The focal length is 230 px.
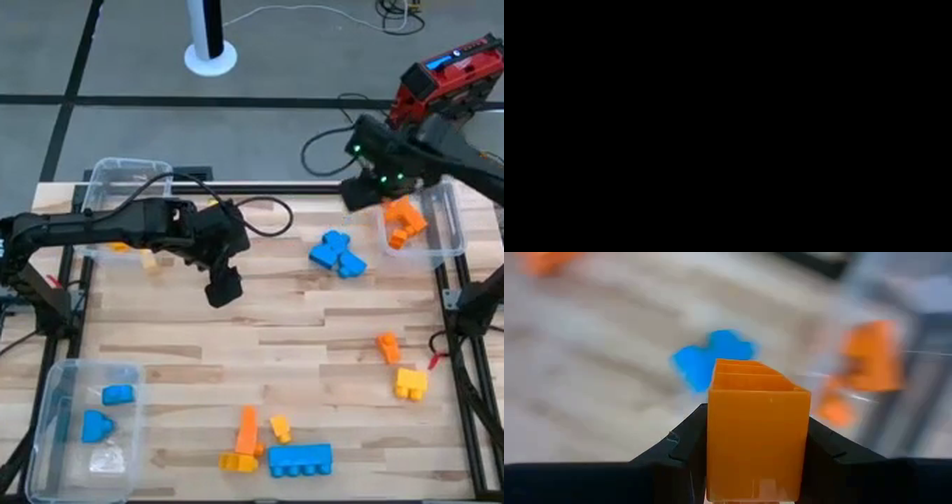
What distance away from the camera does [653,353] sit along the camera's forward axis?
0.340m

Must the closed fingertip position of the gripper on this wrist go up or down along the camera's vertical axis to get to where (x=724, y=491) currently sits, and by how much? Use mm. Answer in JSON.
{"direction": "down", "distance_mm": 21}

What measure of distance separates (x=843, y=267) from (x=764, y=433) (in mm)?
350

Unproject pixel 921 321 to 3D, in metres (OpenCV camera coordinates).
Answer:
(0.282, -0.079, 0.326)

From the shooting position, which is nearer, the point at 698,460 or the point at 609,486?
the point at 609,486

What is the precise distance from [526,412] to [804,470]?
16.76 inches

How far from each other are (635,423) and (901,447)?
0.409 m

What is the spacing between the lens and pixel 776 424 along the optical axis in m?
0.074

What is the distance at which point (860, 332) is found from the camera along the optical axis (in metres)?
0.337

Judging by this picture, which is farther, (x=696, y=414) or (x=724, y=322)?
(x=724, y=322)

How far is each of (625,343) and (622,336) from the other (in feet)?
0.033

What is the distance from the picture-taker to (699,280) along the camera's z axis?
1.091 feet

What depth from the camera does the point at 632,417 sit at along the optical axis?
0.347 metres

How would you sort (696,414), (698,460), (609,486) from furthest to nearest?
(696,414) > (698,460) > (609,486)

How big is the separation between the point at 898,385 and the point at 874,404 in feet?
0.150

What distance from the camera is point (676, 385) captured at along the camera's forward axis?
0.345 m

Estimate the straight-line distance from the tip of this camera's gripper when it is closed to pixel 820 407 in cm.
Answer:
27.6

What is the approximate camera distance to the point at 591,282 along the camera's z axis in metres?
0.330

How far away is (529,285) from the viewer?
0.328 m

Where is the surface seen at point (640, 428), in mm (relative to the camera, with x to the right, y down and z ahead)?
(-132, 80, 349)

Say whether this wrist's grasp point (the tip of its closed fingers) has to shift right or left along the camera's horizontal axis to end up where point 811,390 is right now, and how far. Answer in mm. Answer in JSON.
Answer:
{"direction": "right", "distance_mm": 118}

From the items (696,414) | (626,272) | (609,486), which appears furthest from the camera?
(626,272)

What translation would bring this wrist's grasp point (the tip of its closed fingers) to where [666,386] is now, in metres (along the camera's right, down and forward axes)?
(-0.102, -0.003, 0.235)

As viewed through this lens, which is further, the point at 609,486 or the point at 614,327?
the point at 614,327

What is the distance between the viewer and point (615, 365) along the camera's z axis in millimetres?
341

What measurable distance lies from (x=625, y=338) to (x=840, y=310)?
322 mm

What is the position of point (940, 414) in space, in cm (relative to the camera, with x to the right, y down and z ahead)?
(32.6, 5.9, 34.4)
